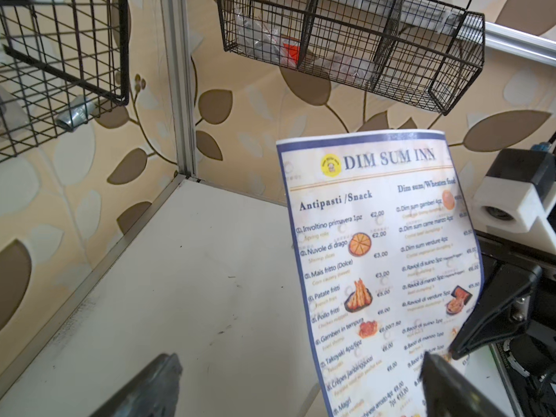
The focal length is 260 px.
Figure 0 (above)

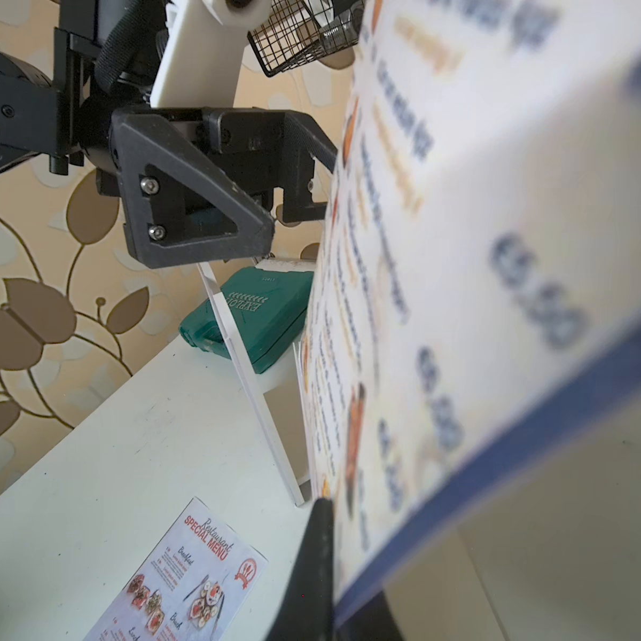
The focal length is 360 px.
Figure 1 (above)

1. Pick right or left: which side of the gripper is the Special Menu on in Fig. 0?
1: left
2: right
2
